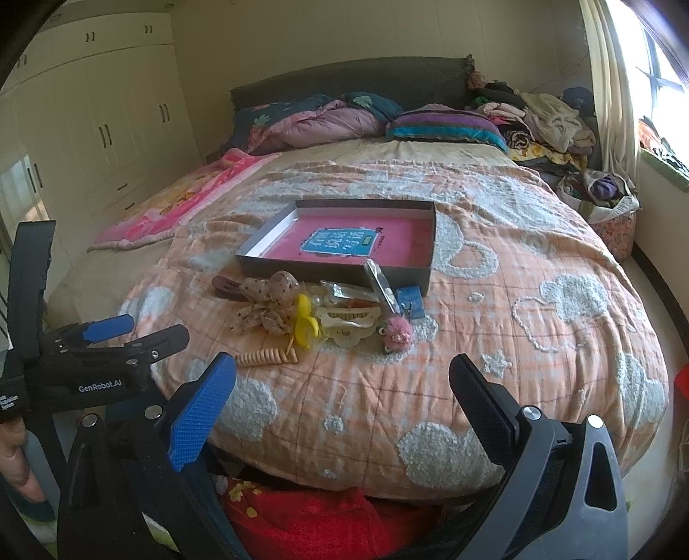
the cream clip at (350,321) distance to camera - 11.6 inches
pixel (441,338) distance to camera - 11.0 inches
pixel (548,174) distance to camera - 47.6 inches
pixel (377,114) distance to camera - 49.1 inches
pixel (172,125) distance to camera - 78.6 inches
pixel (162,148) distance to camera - 77.5 inches
